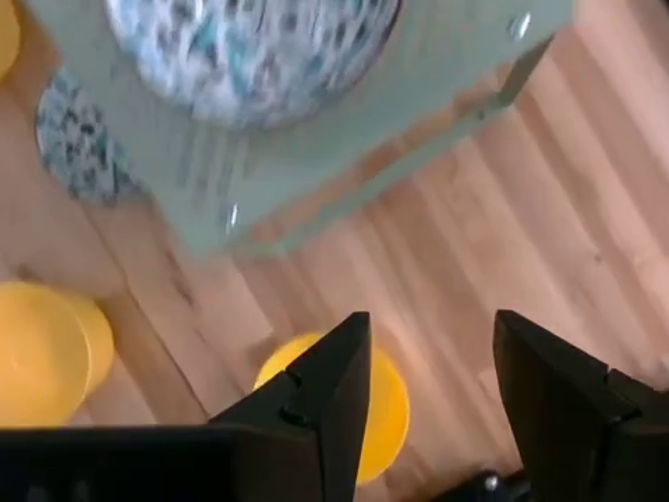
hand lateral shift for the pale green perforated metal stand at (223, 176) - Left by 9.7 cm.
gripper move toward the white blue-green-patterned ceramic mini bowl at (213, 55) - Left by 7.8 cm, up by 6.6 cm and forward by 8.8 cm.
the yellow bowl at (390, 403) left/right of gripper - Left.
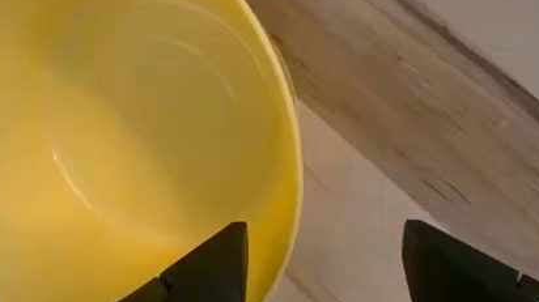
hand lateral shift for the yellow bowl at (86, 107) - Left by 8.3 cm.
